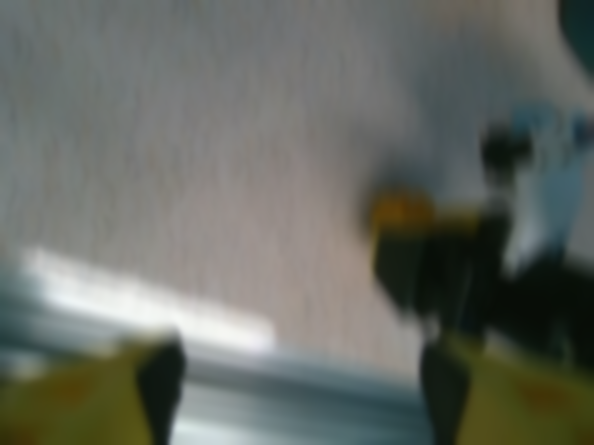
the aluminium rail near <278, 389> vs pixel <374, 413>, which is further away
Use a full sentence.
In terms of distance to the camera, between the aluminium rail near <278, 389> and pixel <374, 413> the larger belongs to pixel <374, 413>.
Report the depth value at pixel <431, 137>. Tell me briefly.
The camera sees pixel <431, 137> at a depth of 11.2 inches.
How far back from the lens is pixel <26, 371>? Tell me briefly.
Pixel <26, 371> has a depth from the camera of 7.5 inches.
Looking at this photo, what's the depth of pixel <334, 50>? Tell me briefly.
Pixel <334, 50> is at a depth of 9.1 inches.
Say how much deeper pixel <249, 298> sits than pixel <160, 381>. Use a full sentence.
Taking pixel <160, 381> as the reference, pixel <249, 298> is farther away by 6.4 inches.
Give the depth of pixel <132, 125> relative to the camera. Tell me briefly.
The z-distance from the camera to pixel <132, 125> is 7.4 inches.
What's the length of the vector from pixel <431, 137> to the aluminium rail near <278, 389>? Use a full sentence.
The segment joining pixel <431, 137> and the aluminium rail near <278, 389> has a length of 9.1 inches.
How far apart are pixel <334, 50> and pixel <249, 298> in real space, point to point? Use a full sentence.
Pixel <249, 298> lies at a distance from pixel <334, 50> of about 6.7 inches.
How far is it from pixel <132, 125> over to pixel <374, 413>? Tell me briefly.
The distance from pixel <132, 125> to pixel <374, 413> is 12.5 inches.
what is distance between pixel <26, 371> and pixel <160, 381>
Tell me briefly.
The estimated distance from pixel <160, 381> to pixel <26, 371> is 6.4 inches.
